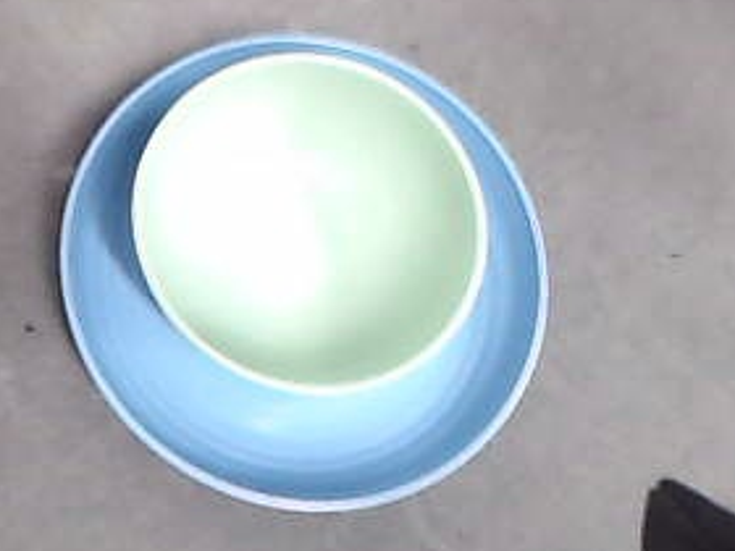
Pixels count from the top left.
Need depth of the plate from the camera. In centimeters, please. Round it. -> The camera is 47 centimetres from the plate.
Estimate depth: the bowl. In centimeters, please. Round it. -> Somewhere near 50 centimetres.
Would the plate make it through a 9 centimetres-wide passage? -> no
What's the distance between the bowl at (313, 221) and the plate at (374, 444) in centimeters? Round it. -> Somewhere around 10 centimetres.
